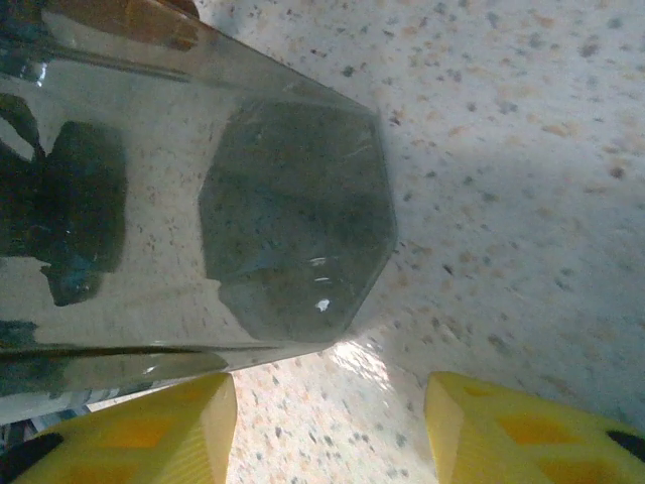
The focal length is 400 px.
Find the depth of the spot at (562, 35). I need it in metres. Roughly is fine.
about 0.09 metres
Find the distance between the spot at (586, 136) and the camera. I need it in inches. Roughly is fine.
about 3 inches
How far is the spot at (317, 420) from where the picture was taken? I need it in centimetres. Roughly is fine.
about 12 centimetres
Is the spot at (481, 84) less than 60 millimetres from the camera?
no
